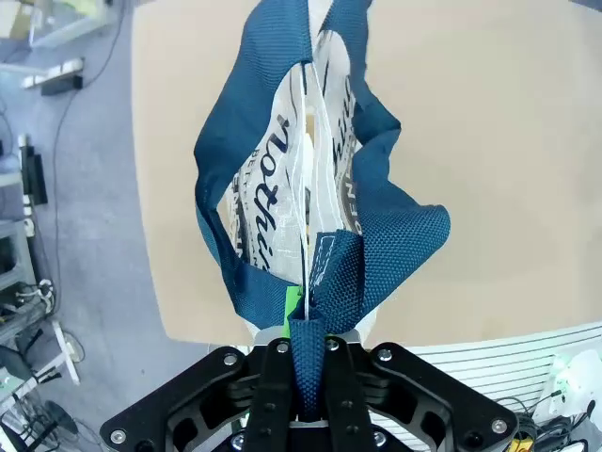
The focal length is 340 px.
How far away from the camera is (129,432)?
7.1 centimetres

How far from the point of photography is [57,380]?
2.014 metres

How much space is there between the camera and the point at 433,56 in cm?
41.7

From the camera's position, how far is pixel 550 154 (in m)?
0.425

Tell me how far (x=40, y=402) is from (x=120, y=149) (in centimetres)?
262.8

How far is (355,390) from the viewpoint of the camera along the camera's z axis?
0.088 metres

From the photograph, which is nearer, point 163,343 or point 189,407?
point 189,407

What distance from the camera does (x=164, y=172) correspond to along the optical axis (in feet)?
1.677

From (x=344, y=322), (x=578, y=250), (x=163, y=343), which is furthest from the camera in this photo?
(x=163, y=343)

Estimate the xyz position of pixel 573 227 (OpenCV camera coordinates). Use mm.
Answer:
(461, -5, 446)

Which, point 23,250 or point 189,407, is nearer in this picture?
point 189,407

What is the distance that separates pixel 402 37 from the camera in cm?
41.6

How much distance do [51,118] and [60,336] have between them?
4.587 feet

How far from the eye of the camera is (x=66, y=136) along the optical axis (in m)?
1.461

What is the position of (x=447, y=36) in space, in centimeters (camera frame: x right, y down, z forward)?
(21.1, -28.0, 40.5)

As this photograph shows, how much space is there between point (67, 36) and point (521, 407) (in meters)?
2.434

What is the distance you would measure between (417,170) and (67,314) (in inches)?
86.93

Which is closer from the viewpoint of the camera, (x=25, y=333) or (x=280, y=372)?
(x=280, y=372)

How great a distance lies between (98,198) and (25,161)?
604mm

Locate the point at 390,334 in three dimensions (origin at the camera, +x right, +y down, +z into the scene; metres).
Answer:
(0.150, 0.173, 0.536)

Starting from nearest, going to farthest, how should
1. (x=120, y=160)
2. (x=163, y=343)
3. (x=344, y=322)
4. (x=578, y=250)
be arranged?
(x=344, y=322) → (x=578, y=250) → (x=120, y=160) → (x=163, y=343)

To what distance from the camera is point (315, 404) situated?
0.312 ft

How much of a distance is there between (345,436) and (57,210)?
205.5 cm
